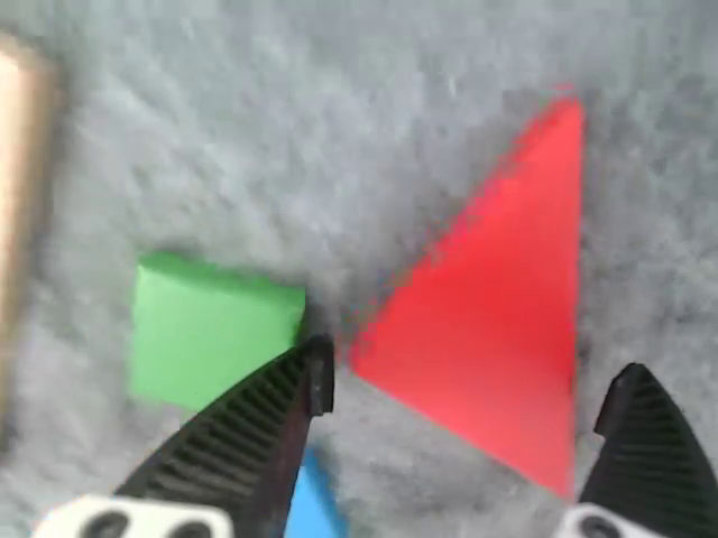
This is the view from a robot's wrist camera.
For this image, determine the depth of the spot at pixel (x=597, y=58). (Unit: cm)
~9.1 cm.
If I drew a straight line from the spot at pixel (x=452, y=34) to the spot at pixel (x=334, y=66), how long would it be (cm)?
~2.2 cm.
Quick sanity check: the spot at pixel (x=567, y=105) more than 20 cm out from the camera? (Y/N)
N.
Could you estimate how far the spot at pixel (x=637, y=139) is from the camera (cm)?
~9.7 cm.
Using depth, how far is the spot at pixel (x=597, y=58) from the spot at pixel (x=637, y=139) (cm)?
~1.8 cm.
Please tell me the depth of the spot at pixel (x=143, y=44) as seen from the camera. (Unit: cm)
~9.2 cm.
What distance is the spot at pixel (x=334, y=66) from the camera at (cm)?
~9.3 cm.
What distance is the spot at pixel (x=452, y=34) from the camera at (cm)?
~9.0 cm.
